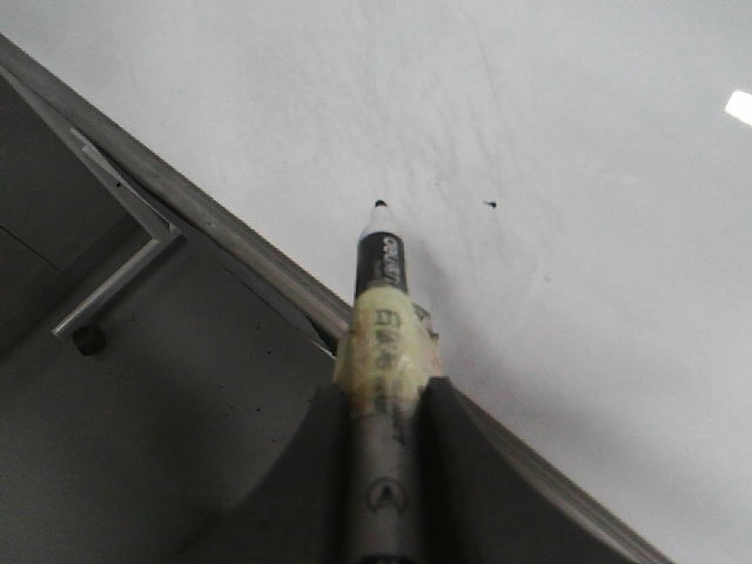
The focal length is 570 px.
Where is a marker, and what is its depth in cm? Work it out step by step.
Pixel: (388, 355)
Opposite edges: (336, 381), (427, 381)
Span in pixels = 427 - 336 = 91 px
Actual span: about 1.8 cm
Depth = focal length * actual span / span in pixels = 570 * 1.8 / 91 = 11.3 cm
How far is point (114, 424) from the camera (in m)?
1.16
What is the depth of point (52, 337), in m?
1.26
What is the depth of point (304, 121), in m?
0.26
